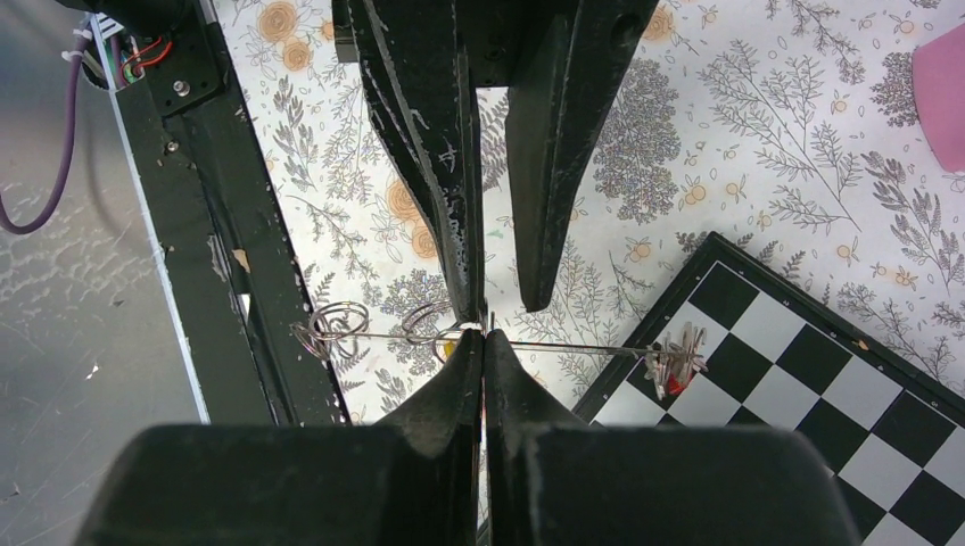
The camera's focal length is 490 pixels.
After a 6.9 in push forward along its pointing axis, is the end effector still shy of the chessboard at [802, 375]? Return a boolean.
False
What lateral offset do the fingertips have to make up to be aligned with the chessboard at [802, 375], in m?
0.214 right
